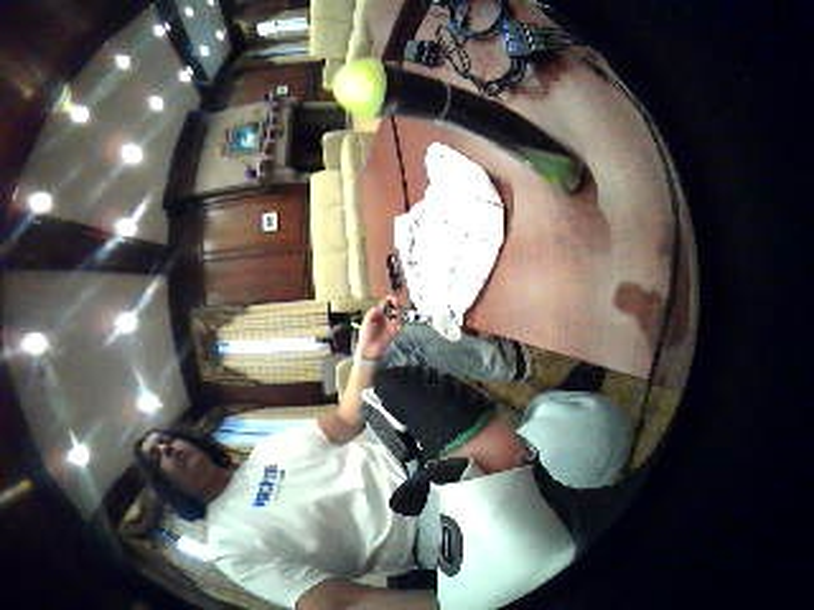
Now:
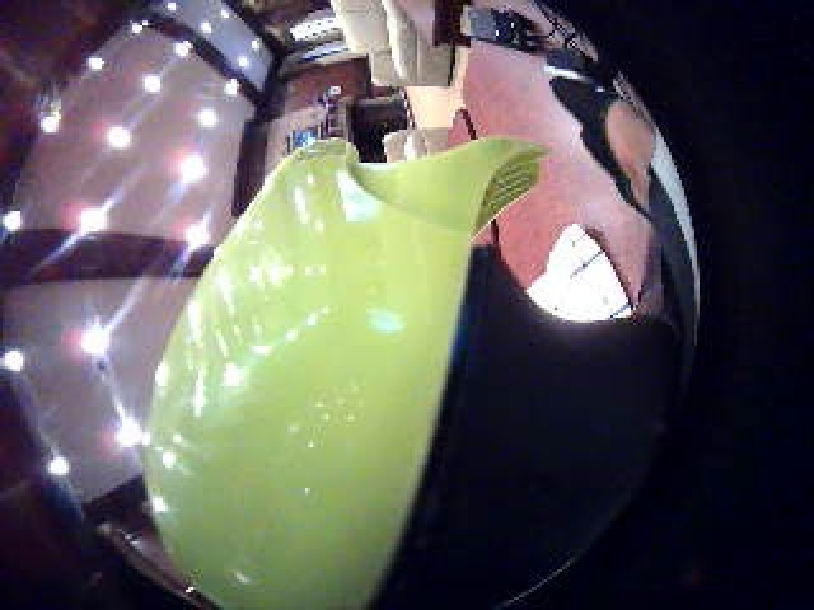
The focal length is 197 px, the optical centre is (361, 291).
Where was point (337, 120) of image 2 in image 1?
[279, 119]
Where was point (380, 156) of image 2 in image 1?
[314, 157]
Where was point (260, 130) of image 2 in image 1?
[201, 121]
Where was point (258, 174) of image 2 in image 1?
[192, 165]
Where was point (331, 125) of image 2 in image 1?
[273, 123]
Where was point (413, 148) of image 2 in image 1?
[348, 149]
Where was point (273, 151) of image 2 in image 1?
[210, 143]
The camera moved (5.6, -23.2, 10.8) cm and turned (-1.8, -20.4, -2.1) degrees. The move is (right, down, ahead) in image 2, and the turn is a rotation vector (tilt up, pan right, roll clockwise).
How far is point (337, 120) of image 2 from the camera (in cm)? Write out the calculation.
Match in image 1: (279, 119)
Lens distortion: too large to triangulate
Estimated depth ~ 317.2 cm
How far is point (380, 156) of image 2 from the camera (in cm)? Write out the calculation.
Match in image 1: (314, 157)
Lens distortion: too large to triangulate
Estimated depth ~ 327.6 cm
